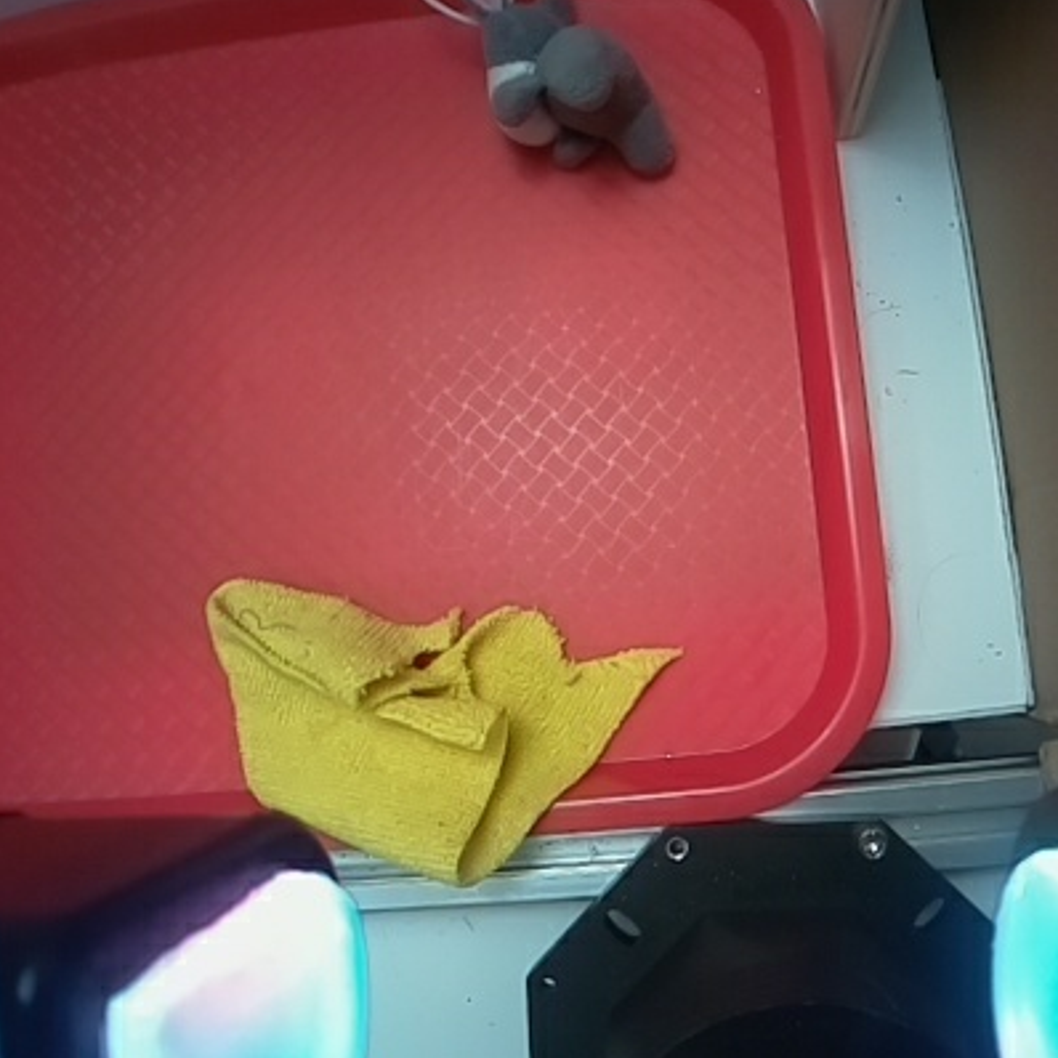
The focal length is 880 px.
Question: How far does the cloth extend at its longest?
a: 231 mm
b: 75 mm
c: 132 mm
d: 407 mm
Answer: c

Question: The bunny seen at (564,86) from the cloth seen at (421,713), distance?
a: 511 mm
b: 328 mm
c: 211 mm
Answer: c

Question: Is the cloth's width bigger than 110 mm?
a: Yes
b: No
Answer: b

